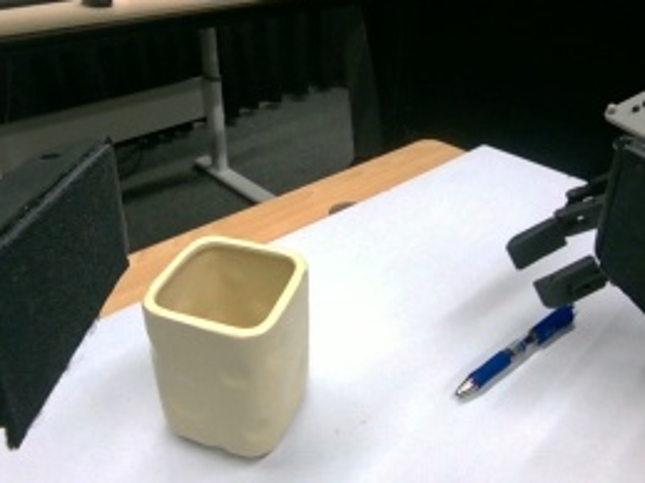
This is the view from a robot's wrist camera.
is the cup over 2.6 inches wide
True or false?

True

